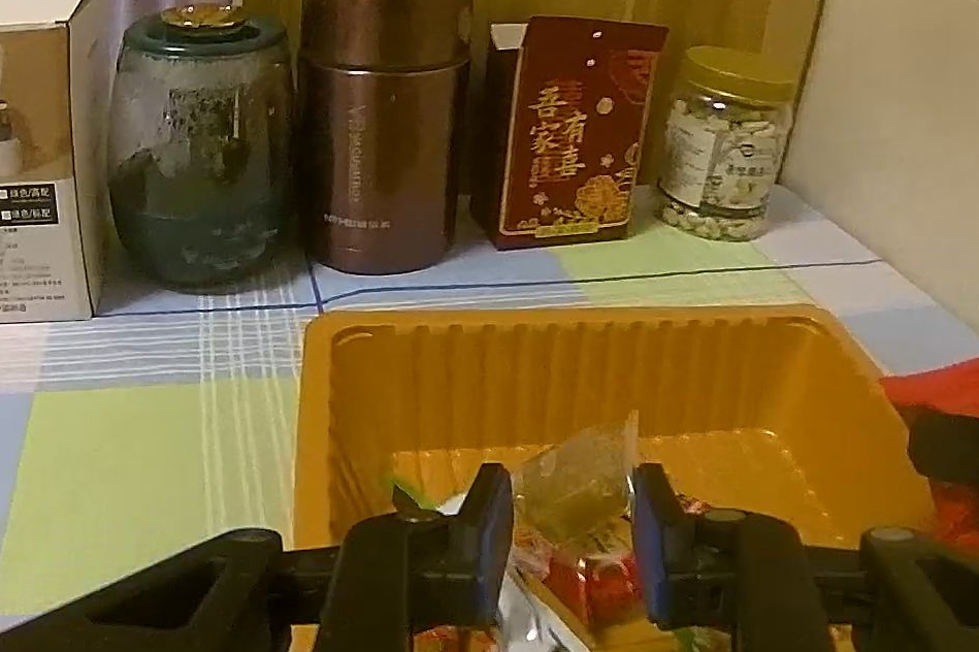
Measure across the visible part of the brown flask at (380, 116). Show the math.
Physical size: about 10.3 cm
Endpoints: (299, 111), (460, 121)
Size in the image = sqrt((460 - 299)^2 + (121 - 111)^2) = 161 px
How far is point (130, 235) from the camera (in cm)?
42.0
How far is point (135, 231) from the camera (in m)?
0.41
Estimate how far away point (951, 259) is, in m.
0.57
